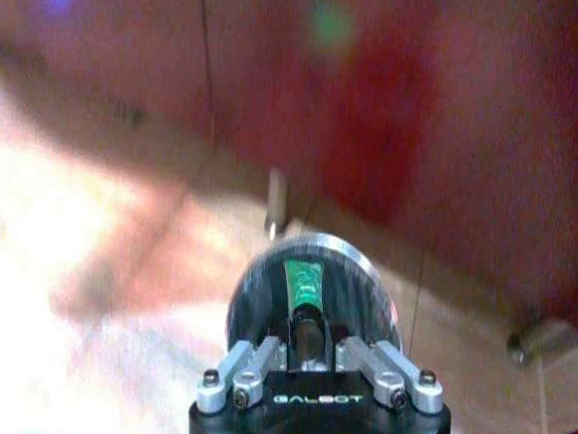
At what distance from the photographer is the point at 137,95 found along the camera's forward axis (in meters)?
0.694

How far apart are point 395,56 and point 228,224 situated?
0.510 m

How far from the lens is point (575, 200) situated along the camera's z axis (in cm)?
43.9

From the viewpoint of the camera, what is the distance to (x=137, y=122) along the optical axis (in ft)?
3.150

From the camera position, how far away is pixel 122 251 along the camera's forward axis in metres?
0.754

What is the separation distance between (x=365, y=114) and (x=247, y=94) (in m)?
0.211

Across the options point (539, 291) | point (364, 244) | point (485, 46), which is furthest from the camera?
point (364, 244)

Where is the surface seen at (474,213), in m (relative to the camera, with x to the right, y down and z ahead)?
(0.296, -0.005, 0.513)

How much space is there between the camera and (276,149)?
618 mm

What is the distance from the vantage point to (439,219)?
54.8 centimetres

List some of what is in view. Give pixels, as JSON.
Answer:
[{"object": "slim green stick", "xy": [303, 280]}]

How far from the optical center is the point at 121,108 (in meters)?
0.978

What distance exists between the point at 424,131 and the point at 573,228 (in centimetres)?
23.7

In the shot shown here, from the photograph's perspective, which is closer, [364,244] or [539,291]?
[539,291]

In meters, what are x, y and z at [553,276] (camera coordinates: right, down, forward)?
(0.427, 0.072, 0.513)

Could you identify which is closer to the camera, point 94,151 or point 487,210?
point 487,210

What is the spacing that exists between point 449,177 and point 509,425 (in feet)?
1.448

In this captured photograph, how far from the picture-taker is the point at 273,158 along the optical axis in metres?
0.633
